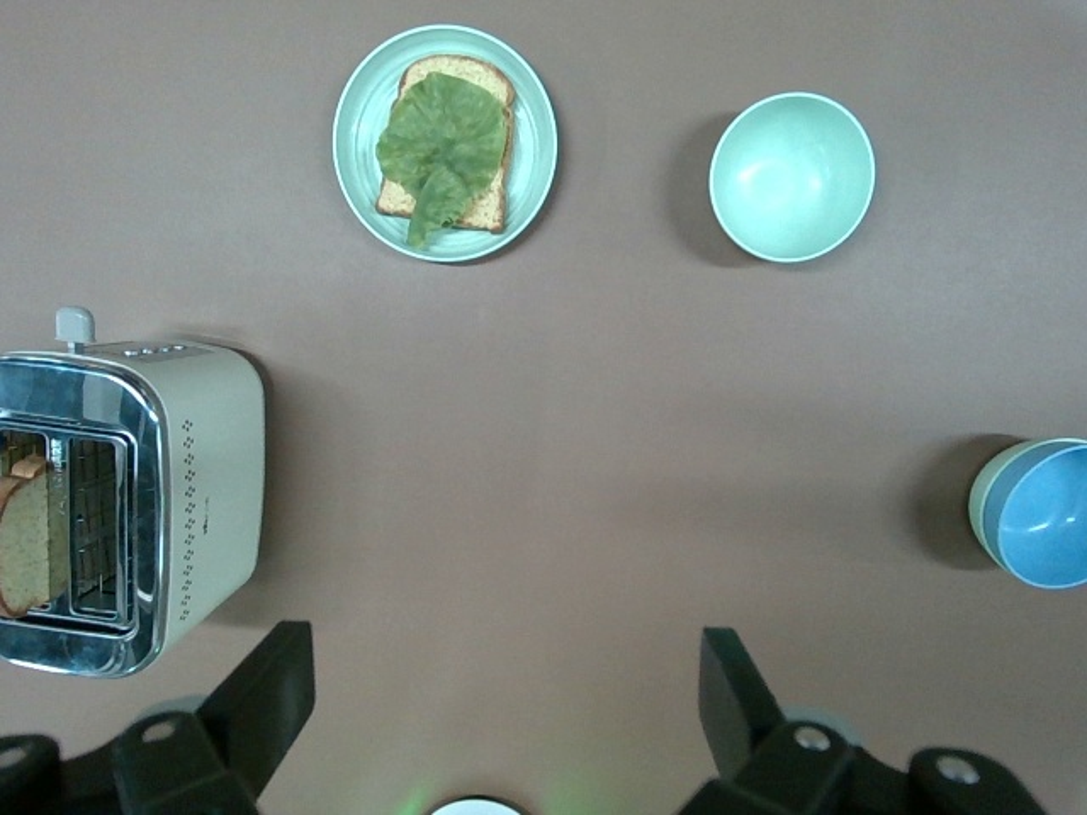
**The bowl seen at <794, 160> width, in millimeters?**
135 millimeters

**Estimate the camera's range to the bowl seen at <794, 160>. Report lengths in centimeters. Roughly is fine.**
That's 58 centimeters.

